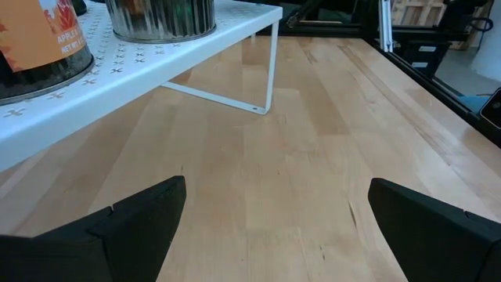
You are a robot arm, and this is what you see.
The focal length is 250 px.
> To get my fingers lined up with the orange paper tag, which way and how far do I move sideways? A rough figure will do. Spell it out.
Left: ten centimetres
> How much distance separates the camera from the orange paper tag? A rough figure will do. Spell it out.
Ten centimetres
